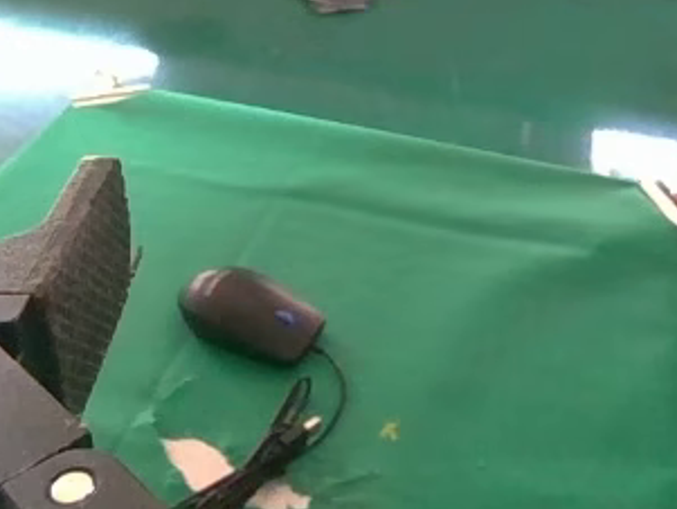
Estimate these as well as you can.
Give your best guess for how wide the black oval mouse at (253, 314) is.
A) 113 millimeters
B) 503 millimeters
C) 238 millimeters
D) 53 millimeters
D
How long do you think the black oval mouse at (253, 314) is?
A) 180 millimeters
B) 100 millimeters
B
